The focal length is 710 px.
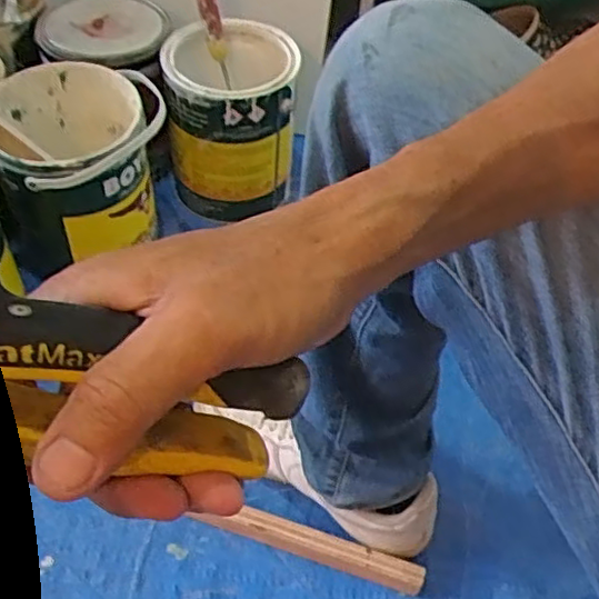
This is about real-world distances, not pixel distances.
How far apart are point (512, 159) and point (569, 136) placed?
0.101 ft

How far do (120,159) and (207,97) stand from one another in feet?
0.451

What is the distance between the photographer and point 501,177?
264 millimetres

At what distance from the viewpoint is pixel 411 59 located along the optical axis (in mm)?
347

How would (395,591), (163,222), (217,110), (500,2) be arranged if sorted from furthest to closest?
(500,2) → (163,222) → (217,110) → (395,591)

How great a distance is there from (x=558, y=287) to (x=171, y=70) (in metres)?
0.617

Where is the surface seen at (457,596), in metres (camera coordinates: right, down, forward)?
(0.151, 0.284, 0.681)

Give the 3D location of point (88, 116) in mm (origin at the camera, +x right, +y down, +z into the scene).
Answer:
(-268, -233, 901)

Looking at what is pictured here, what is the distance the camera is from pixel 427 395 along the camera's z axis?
1.861 ft

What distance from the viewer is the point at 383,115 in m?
0.359

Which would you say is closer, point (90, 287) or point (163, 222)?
point (90, 287)

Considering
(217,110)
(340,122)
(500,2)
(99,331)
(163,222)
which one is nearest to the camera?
(99,331)

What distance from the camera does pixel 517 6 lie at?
1.104 m

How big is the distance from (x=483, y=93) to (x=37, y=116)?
679 millimetres

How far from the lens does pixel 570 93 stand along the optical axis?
28.2cm

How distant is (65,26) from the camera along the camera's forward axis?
2.943 feet

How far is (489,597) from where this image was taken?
680 mm

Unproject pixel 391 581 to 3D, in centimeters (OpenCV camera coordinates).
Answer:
(8.6, 26.5, 66.6)

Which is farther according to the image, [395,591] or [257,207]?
[257,207]

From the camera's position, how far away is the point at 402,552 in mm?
677

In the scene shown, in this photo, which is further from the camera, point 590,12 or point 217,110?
point 590,12

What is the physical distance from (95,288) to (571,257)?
0.240 meters

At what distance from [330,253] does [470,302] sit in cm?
18.2
